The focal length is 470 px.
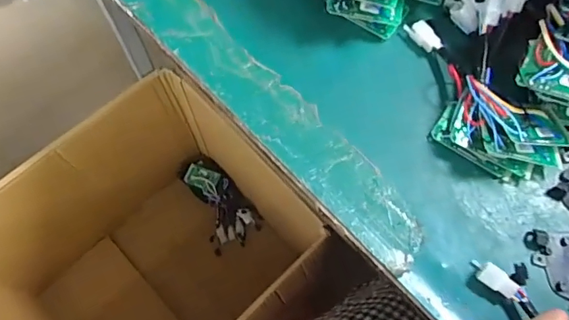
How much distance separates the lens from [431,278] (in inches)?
16.13

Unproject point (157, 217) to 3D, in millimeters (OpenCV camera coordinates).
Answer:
(-329, 150, 1229)

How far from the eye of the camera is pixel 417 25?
0.487 m

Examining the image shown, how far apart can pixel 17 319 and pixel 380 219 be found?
2.765 feet

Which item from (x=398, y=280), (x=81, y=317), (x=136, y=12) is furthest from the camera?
(x=81, y=317)

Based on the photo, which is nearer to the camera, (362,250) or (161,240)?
(362,250)

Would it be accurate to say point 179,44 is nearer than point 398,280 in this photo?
No

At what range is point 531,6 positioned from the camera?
0.441 m

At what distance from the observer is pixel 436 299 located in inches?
15.85

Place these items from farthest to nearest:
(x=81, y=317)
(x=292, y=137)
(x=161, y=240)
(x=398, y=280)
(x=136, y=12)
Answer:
1. (x=161, y=240)
2. (x=81, y=317)
3. (x=136, y=12)
4. (x=292, y=137)
5. (x=398, y=280)

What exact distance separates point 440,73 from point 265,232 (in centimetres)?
77.9

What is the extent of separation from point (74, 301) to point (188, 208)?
13.75 inches

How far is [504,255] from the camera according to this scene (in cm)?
41.8

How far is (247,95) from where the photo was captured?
477 millimetres

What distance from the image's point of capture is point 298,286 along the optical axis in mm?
770

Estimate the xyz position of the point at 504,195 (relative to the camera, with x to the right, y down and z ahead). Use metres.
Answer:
(0.203, 0.033, 0.438)

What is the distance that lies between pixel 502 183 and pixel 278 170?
209mm

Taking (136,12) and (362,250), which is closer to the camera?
(362,250)

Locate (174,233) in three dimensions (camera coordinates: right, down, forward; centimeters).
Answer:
(-29.1, 19.4, 124.7)

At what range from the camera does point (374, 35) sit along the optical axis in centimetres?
49.4

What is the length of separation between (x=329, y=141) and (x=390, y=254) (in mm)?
120

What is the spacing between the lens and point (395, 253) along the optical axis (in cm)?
41.6

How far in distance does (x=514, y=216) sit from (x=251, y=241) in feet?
2.677
